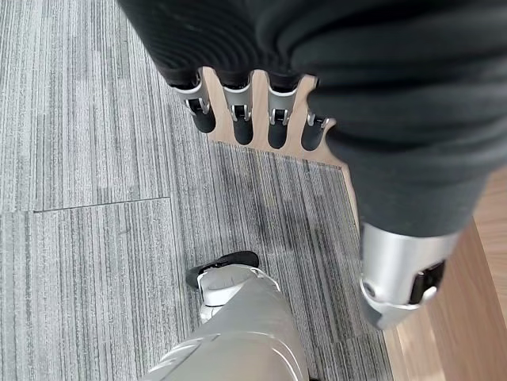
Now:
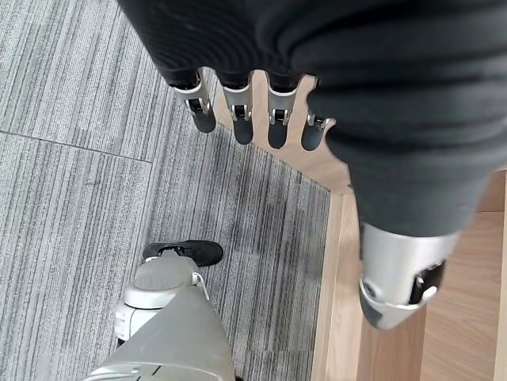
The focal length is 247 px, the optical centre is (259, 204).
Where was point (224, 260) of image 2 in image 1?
[262, 265]
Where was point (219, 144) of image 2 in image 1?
[222, 160]
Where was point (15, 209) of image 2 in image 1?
[65, 274]
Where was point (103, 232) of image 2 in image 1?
[145, 271]
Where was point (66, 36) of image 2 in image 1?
[68, 115]
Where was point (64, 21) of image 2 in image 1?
[62, 104]
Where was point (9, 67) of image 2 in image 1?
[29, 157]
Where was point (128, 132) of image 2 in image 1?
[142, 178]
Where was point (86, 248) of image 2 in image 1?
[135, 291]
